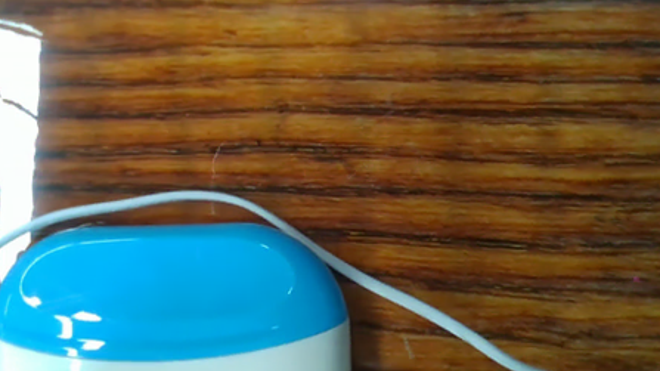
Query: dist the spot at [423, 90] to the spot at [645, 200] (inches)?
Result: Somewhere around 4.0 in.
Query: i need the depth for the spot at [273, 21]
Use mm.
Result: The camera is 286 mm from the spot at [273, 21].
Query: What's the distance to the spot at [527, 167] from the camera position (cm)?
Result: 28.3 cm from the camera.
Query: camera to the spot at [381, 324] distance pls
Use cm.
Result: Somewhere near 29.3 cm.
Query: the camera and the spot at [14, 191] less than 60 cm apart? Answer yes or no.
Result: Yes.
